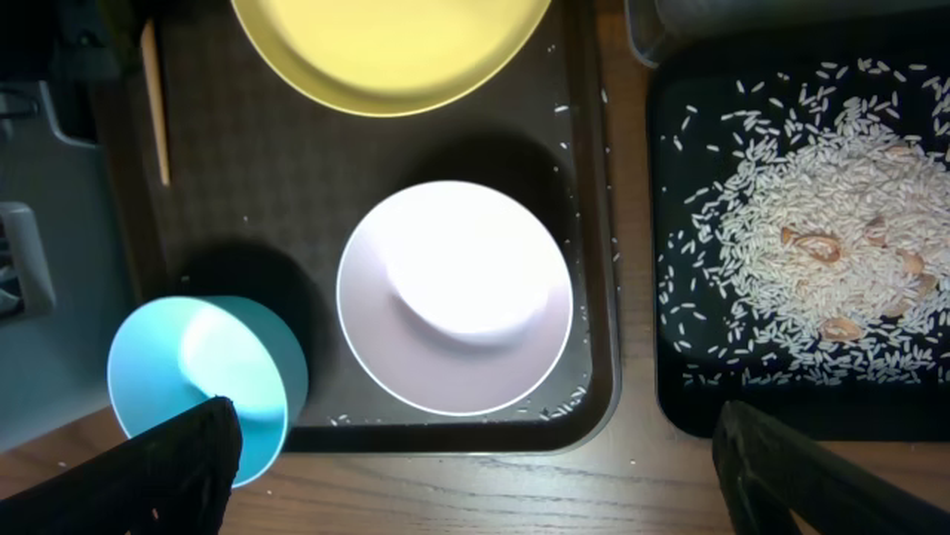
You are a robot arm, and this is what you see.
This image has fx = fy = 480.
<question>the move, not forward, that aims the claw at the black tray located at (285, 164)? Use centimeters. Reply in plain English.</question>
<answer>The gripper is lined up with the black tray located at (285, 164) once it moves 11 cm to the left and 1 cm up.</answer>
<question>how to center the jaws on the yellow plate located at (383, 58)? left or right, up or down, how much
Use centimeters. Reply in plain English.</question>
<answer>Along its own axes, the gripper should go toward the yellow plate by 5 cm to the left and 6 cm up.</answer>
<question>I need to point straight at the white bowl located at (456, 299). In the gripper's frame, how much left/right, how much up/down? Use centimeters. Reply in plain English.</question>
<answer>The in-plane displacement from the gripper axis to the white bowl located at (456, 299) amounts to 1 cm to the left and 6 cm down.</answer>
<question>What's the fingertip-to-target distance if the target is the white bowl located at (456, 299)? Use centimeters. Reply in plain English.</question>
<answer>Right now, the white bowl located at (456, 299) is 19 cm from the gripper tips.</answer>
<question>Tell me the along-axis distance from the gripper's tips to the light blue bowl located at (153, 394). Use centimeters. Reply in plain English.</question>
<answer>The along-axis distance from the fingertips to the light blue bowl located at (153, 394) works out to 17 cm.</answer>
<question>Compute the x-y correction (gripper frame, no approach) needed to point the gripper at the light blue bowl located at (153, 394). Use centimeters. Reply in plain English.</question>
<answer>The sideways and vertical offset from the gripper's axis to the light blue bowl located at (153, 394) is 21 cm to the left and 13 cm down.</answer>
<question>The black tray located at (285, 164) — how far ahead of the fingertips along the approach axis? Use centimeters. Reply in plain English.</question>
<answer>The approach-axis offset between the TCP and the black tray located at (285, 164) is 22 cm.</answer>
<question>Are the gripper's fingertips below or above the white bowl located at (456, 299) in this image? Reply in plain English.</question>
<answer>In the image, the gripper's fingertips are below the white bowl located at (456, 299).</answer>
